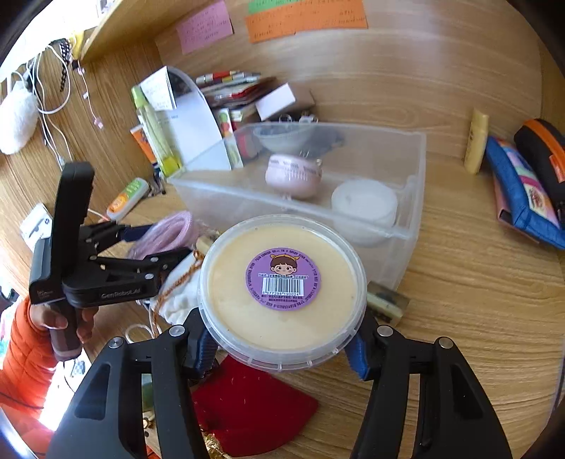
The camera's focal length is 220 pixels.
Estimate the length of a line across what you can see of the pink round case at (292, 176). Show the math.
Real size ≈ 5.9 cm
Opposite edges: (265, 172), (320, 181)
Size in pixels = √((320 − 265)² + (181 − 172)²) = 56 px
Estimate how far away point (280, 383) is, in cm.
12.5
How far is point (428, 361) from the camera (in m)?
0.057
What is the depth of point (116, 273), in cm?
13.8
